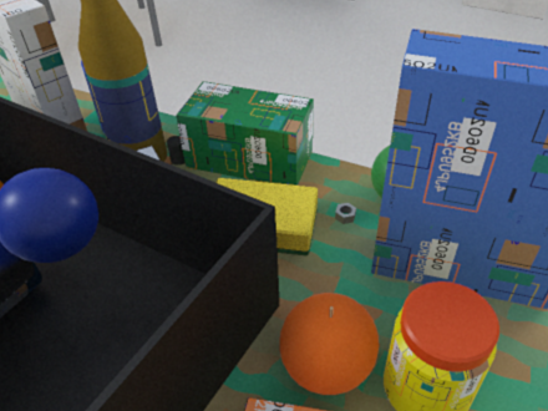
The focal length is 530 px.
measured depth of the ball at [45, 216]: 35.5 centimeters
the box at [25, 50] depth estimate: 51.9 centimeters
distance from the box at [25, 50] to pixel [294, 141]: 26.6 centimeters
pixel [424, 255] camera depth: 44.7 centimeters
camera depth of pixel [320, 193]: 56.5 centimeters
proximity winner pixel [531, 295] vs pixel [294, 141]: pixel [531, 295]
